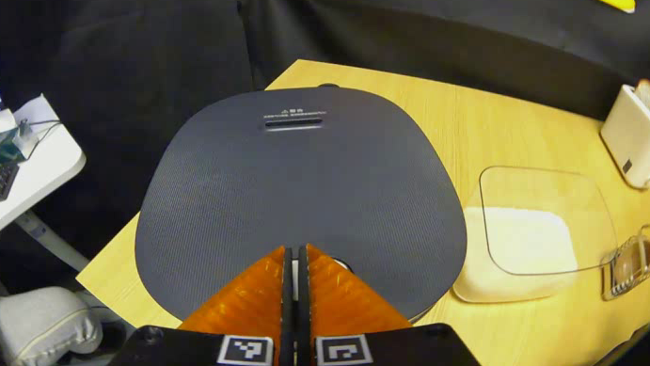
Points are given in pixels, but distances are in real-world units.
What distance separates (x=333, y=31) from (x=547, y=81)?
54.4 cm

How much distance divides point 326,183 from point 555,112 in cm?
68.5

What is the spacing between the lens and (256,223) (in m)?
0.168

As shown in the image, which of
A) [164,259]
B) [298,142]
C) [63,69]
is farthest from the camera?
[63,69]

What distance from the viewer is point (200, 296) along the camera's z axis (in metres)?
0.137

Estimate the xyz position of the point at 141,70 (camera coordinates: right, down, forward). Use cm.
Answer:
(-51.6, -34.1, 66.5)

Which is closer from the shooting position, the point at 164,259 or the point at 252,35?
the point at 164,259

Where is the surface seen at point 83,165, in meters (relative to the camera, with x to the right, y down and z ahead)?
(-0.426, -0.013, 0.404)

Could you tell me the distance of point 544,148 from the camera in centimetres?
46.2

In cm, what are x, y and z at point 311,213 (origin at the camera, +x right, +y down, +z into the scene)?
(-0.7, 2.0, 17.4)

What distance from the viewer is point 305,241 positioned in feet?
0.534

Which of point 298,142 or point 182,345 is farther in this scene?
point 298,142

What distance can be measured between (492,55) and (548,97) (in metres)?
0.192

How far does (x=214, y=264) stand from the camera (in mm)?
150

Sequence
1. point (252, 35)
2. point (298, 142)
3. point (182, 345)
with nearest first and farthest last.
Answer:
1. point (182, 345)
2. point (298, 142)
3. point (252, 35)

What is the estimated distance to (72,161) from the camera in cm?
38.7

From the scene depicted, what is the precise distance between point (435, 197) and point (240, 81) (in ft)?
2.825

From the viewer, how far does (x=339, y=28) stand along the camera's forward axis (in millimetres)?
631

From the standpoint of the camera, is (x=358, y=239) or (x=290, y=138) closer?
(x=358, y=239)

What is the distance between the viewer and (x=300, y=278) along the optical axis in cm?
11.9

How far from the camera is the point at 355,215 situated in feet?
0.567

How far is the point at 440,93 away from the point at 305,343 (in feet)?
2.140

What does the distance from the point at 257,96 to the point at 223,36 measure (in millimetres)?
666
